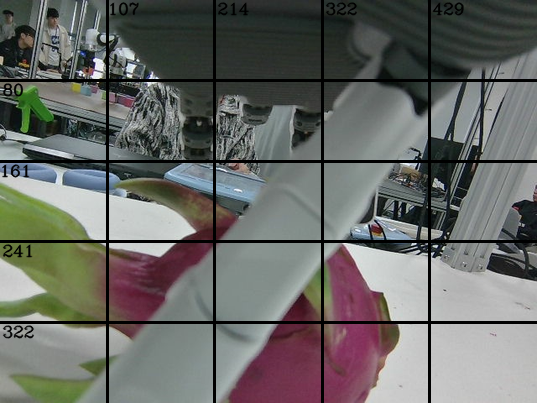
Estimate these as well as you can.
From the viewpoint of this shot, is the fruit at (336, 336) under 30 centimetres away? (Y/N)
Y.
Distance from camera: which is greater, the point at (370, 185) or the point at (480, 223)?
The point at (480, 223).
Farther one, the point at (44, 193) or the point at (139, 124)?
The point at (139, 124).
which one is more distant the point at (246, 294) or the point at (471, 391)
The point at (471, 391).
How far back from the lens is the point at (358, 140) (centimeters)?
6.9 centimetres.
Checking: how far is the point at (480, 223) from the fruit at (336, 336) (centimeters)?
54.2 centimetres.
